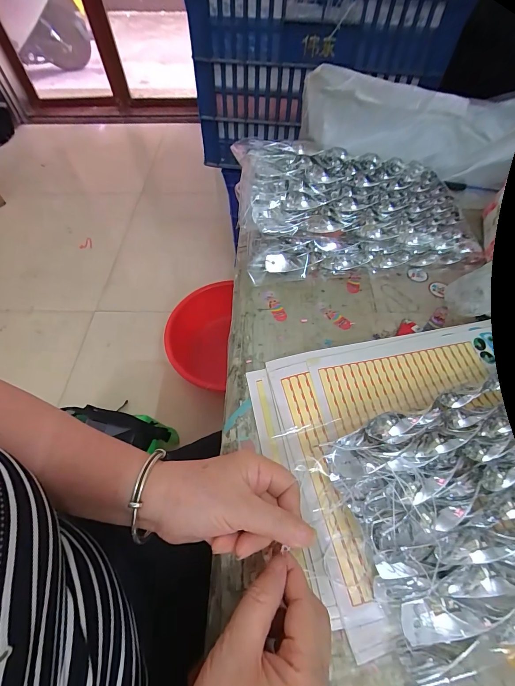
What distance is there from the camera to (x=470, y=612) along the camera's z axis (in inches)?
8.49

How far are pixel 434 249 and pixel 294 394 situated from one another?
0.921ft

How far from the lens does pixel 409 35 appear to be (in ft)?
2.428

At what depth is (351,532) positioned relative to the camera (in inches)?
10.02

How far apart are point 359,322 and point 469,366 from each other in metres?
0.124

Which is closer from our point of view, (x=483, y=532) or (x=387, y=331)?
(x=483, y=532)

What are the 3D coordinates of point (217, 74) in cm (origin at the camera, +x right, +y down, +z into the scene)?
(-10.6, -70.3, 82.6)

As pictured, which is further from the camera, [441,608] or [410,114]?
[410,114]

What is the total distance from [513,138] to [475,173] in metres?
0.066

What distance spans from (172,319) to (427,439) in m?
0.972

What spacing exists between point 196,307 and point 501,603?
3.404 feet

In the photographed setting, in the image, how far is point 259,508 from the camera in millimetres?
219

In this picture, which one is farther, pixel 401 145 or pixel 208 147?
pixel 208 147

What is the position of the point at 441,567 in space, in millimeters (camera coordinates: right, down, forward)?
(131, 161, 225)

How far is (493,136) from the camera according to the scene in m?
0.532

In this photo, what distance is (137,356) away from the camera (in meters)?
1.106

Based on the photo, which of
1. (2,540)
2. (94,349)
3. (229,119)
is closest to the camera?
(2,540)

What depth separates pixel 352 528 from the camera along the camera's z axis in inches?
10.05

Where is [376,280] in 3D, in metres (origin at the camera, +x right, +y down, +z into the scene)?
(0.160, -0.083, 0.423)

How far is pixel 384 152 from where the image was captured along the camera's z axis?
1.860ft

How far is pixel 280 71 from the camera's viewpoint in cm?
82.5

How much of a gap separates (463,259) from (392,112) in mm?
293

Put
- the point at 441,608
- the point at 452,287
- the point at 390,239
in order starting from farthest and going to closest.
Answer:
the point at 390,239 → the point at 452,287 → the point at 441,608
